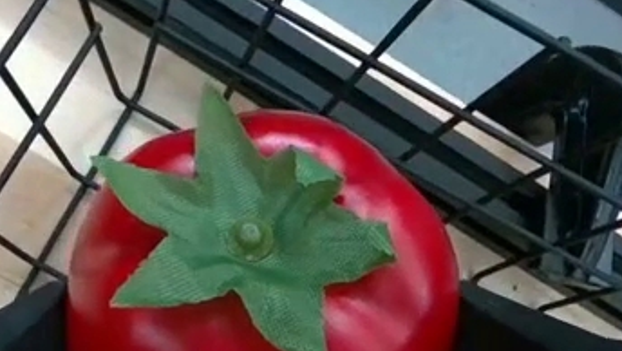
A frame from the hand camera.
Q1. I'd like to know the distance between the spot at pixel 413,339 and the red tomato at 261,308. Use a full sentence.
A1. Between the spot at pixel 413,339 and the red tomato at 261,308, the distance is 0.025 m.

Q2. Need to know the nearer one: the red tomato at 261,308 or the spot at pixel 492,277. Use a full sentence.
A2. Between the spot at pixel 492,277 and the red tomato at 261,308, the nearer to the camera turns out to be the red tomato at 261,308.

Q3. What is the distance between the camera and the spot at pixel 71,109? Use a full sentence.
A3. The picture puts the spot at pixel 71,109 at a depth of 0.177 m.

Q4. What's the camera depth reading for the spot at pixel 413,339? Use a full sentence.
A4. The scene depth at the spot at pixel 413,339 is 0.087 m.

Q5. Depth of the spot at pixel 579,335 from the viewer? Use a full sentence.
A5. The picture puts the spot at pixel 579,335 at a depth of 0.086 m.

Q6. How far away does the spot at pixel 346,350 sit from the point where this was shot? Use a full sentence.
A6. Seen from the camera, the spot at pixel 346,350 lies at a depth of 0.081 m.

Q7. What's the distance from my viewpoint to the spot at pixel 416,248? Use a full sentence.
A7. Measured from the camera, the spot at pixel 416,248 is 0.093 m away.

